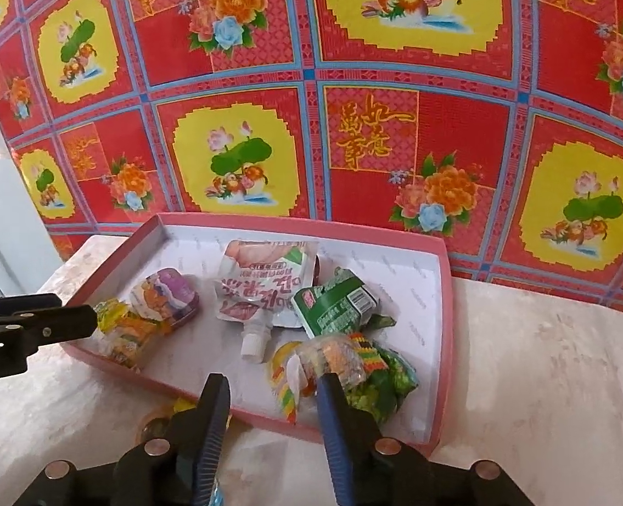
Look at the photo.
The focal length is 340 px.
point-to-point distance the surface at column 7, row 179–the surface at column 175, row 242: 39.1 cm
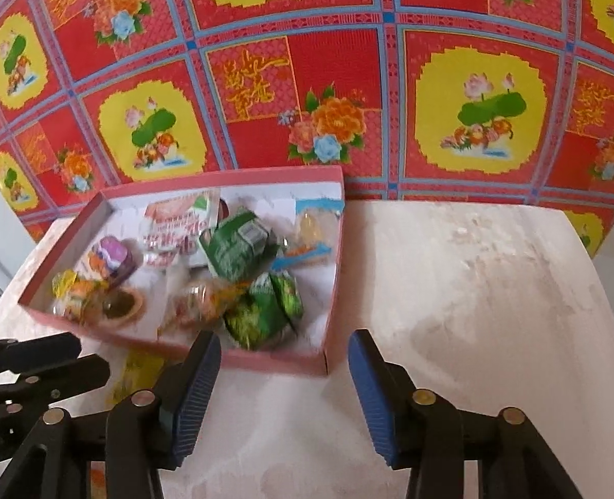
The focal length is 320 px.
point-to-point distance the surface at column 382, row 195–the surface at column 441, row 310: 13.0 cm
